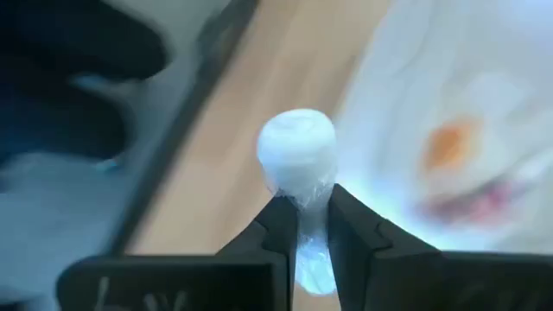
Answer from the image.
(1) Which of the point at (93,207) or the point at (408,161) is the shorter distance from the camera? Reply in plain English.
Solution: That's the point at (93,207).
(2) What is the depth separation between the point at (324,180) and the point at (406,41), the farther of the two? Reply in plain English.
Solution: Close to 29.1 cm.
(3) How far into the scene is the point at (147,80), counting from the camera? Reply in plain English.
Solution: 32.2 cm, roughly.
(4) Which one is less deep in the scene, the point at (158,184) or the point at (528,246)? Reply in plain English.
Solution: Closer: the point at (158,184)
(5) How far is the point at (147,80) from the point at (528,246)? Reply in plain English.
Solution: roughly 52.5 cm
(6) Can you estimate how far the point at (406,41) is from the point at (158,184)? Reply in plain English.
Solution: 37.1 cm
